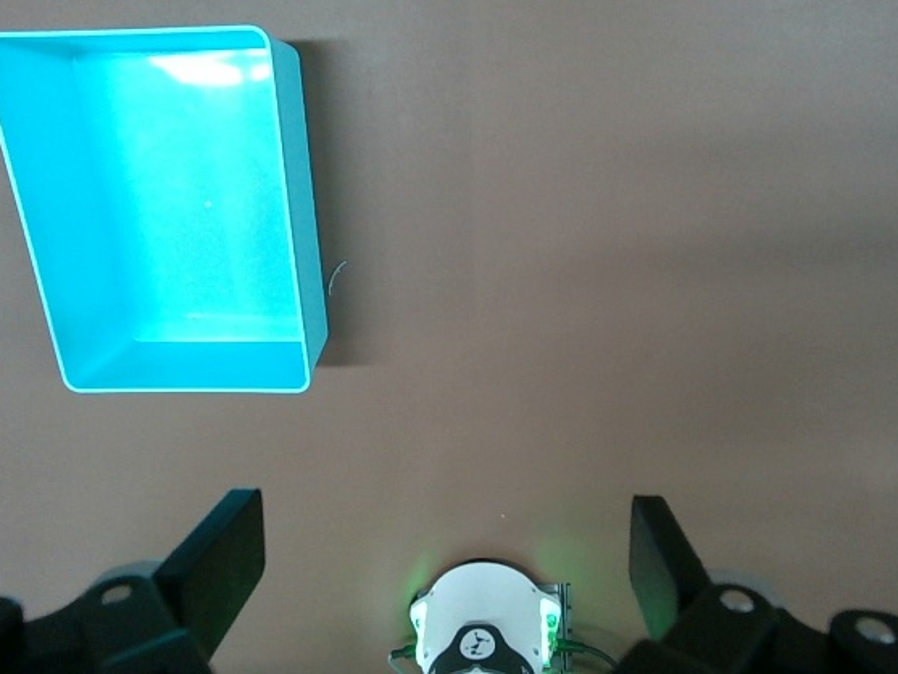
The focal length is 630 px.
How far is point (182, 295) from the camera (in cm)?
67.4
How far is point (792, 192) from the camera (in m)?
0.62
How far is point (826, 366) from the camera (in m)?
0.68
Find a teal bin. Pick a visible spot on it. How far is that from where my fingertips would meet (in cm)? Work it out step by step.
Where the fingertips would meet: pixel (447, 530), depth ≈ 16.4 cm
Teal bin: pixel (157, 153), depth ≈ 62.4 cm
Forward = object depth - fingertip depth = 62.4 - 16.4 = 46.0 cm
Right of the fingertips ≈ -32.1 cm
Down from the fingertips ≈ -20.3 cm
Distance = √(forward² + right² + down²) = √(46.0² + (-32.1)² + (-20.3)²) = 59.7 cm
